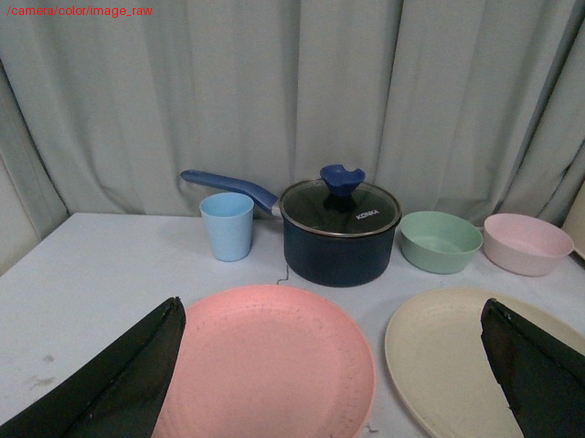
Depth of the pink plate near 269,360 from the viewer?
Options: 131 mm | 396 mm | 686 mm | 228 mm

396 mm

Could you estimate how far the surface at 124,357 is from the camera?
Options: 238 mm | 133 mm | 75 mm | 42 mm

75 mm

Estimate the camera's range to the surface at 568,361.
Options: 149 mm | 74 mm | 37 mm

74 mm

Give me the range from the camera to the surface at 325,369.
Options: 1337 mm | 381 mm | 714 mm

381 mm

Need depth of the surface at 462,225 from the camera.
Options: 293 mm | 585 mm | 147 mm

585 mm

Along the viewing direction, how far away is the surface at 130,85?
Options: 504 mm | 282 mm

504 mm

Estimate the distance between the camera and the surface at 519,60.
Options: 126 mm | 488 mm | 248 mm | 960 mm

488 mm

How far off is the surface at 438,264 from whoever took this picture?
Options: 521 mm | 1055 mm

521 mm

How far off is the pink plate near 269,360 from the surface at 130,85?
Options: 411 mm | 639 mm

411 mm

